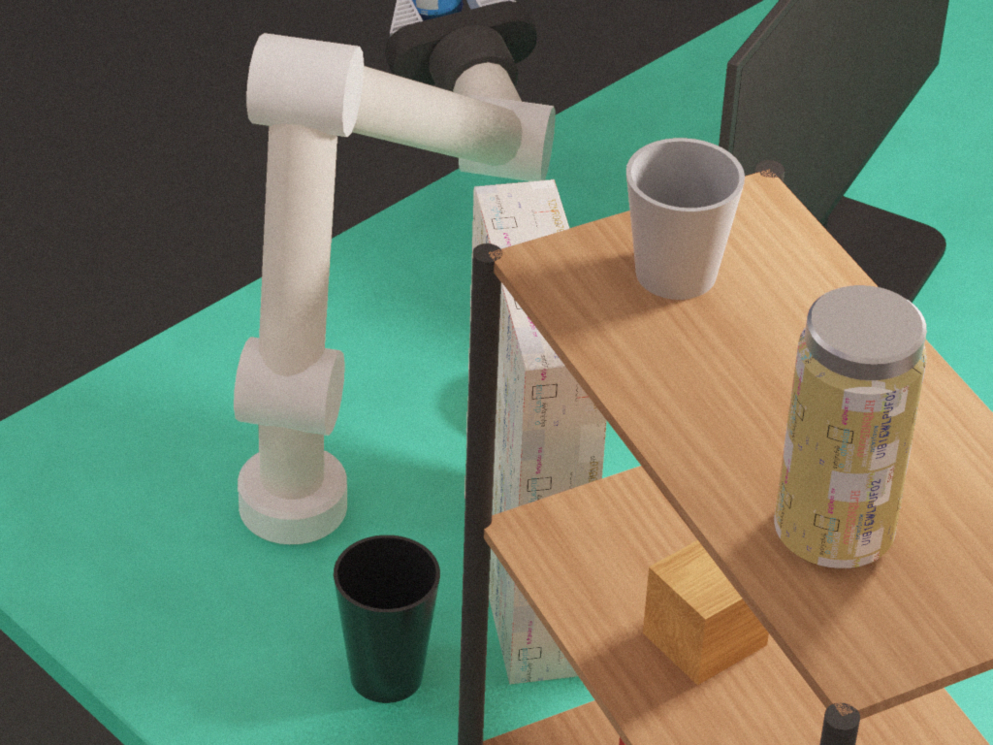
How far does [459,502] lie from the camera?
216.8 cm

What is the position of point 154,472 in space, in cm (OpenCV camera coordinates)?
(-27.0, 7.9, 218.3)

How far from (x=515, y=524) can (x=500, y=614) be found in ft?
0.767

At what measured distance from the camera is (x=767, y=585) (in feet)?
4.818

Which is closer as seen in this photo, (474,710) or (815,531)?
(815,531)

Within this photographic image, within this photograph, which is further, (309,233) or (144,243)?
(144,243)

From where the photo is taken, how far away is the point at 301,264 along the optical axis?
199.9 cm

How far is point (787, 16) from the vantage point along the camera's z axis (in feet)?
6.643

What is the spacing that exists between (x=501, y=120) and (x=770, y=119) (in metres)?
0.254

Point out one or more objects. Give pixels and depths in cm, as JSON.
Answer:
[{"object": "block", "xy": [698, 615], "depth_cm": 168.3}]

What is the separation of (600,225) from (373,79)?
381 mm

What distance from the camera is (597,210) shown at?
2446 millimetres

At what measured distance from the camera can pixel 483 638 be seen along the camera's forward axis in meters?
1.888

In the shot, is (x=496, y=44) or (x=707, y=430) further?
(x=496, y=44)

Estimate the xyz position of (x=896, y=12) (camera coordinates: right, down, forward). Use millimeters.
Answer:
(334, -300, 2301)

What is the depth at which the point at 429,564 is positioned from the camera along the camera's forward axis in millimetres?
1977

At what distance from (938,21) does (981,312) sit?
0.274 m

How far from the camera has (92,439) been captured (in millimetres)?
2209
